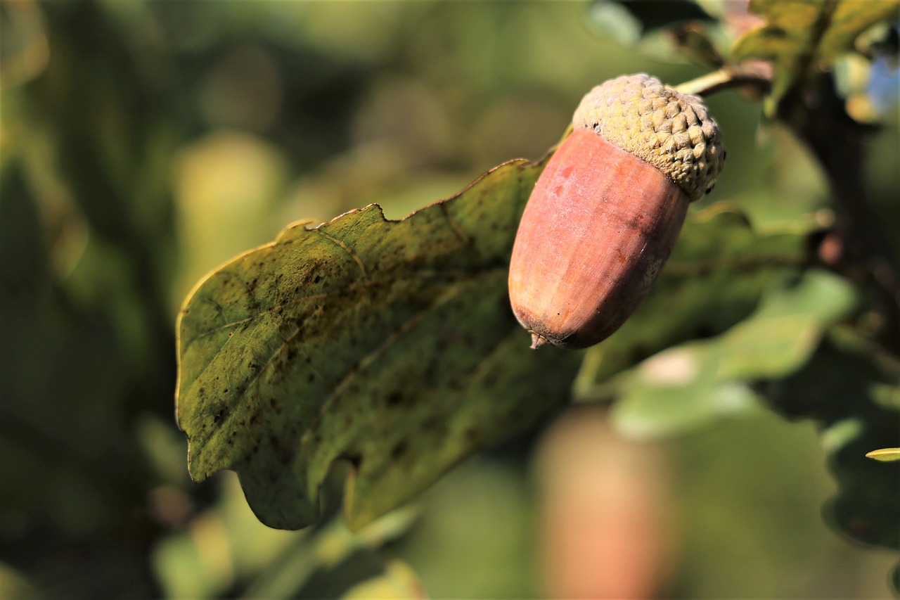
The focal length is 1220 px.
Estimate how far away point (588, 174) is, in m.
0.127
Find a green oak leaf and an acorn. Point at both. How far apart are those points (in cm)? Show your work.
Green oak leaf: at (363, 355), depth: about 14.2 cm
Acorn: at (609, 209), depth: about 12.6 cm
Offset across the image: about 3.1 cm
Depth offset = 14.2 - 12.6 = 1.6 cm
Distance = sqrt(offset across the image^2 + depth offset^2) = sqrt(3.1^2 + 1.6^2) = 3.5 cm
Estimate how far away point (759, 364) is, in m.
0.171
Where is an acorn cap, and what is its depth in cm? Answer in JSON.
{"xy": [656, 129], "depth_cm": 12.9}
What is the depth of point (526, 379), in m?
0.157
